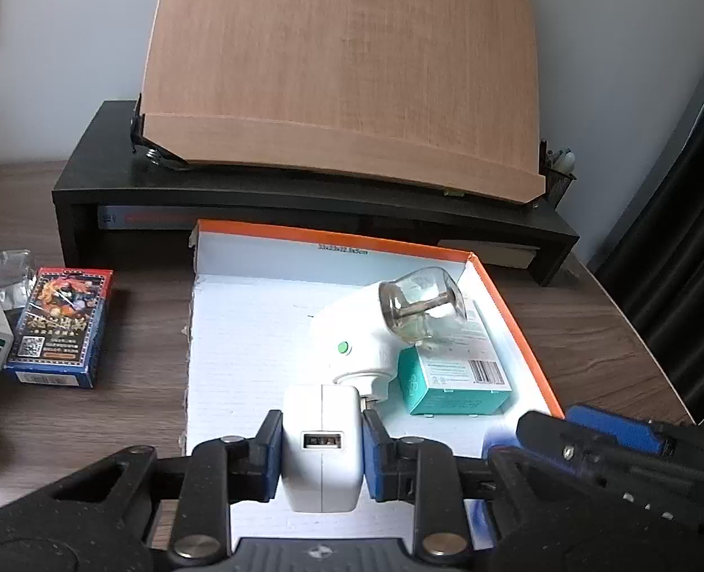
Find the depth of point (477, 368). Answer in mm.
Roughly 271 millimetres
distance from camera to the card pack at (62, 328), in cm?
Roughly 21.2 centimetres
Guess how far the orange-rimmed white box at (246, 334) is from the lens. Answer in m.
Roughly 0.275 metres
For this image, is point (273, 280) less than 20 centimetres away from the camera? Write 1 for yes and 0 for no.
0
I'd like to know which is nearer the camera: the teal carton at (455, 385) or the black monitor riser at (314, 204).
The teal carton
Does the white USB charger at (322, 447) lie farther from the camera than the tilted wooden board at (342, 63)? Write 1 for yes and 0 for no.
0
